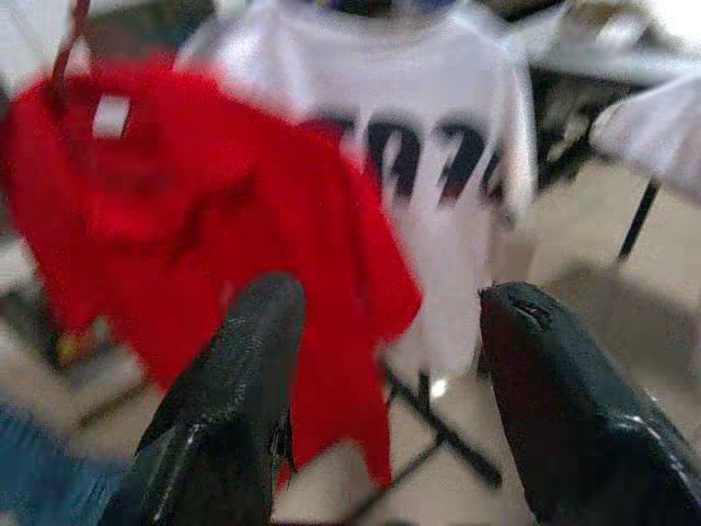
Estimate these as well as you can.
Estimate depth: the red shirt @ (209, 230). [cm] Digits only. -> 38.8
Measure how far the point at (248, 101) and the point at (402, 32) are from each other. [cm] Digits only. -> 17.2
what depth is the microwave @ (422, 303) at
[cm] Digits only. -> Not in view.
